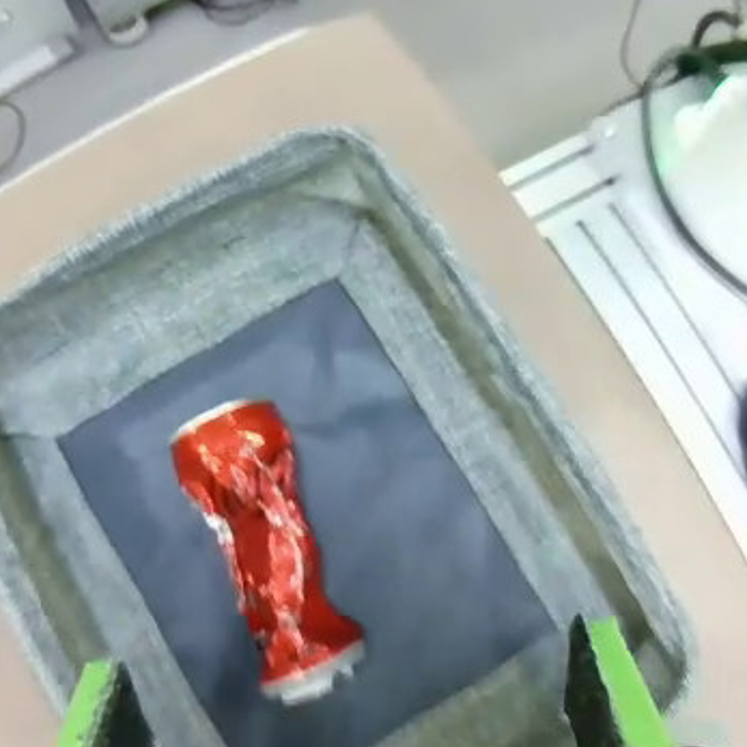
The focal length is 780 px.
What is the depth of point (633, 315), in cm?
51.6
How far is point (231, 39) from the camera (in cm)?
140.0
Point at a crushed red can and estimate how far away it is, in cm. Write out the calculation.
Pixel: (233, 455)
Endpoints: (215, 407), (326, 689)
Size in the image = √((326 - 215)² + (689 - 407)²) = 303 px
Real size ≈ 12.5 cm
Depth = focal length · real size / size in the image = 780 · 12.5 / 303 = 32.2 cm
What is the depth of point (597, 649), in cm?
12.3
